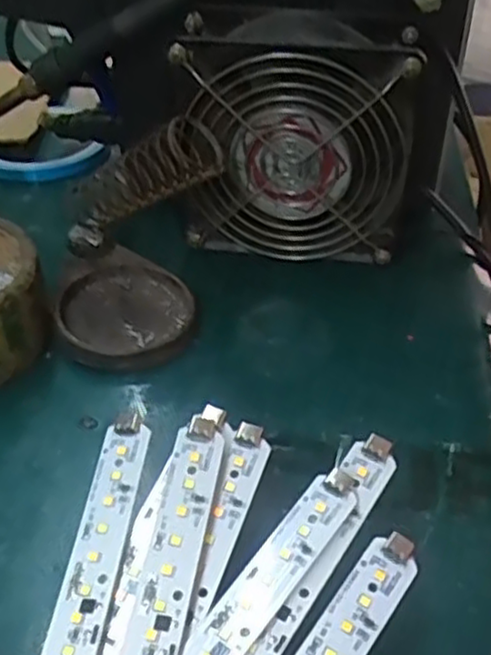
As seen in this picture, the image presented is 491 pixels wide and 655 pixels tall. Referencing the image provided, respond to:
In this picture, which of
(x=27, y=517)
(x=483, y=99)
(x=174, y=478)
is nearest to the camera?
(x=174, y=478)

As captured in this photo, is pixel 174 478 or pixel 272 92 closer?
pixel 174 478

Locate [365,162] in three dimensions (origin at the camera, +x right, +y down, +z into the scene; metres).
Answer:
(0.059, -0.080, 0.351)

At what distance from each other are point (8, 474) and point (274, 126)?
0.649 feet

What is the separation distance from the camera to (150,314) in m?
0.365

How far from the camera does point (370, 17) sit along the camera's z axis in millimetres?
341

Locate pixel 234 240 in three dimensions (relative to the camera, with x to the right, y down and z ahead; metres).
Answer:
(-0.006, -0.047, 0.396)

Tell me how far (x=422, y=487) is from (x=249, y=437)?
80 mm

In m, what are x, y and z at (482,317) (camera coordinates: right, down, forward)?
(0.120, -0.005, 0.360)

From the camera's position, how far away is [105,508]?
24.7cm

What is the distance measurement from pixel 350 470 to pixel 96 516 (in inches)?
3.53

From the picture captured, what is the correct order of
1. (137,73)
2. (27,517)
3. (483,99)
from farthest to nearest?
(483,99) > (137,73) > (27,517)

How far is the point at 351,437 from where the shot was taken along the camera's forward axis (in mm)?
309

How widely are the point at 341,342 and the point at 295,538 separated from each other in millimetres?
140

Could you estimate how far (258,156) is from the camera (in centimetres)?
35.8

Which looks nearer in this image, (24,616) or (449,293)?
(24,616)

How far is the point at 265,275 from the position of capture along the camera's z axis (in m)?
0.393

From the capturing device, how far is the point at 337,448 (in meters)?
0.303

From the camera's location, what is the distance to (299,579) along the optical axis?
22.6 centimetres

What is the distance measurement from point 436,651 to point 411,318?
0.568ft

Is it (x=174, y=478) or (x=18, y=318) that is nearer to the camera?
(x=174, y=478)

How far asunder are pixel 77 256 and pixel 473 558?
241 mm

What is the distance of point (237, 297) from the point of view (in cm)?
38.1
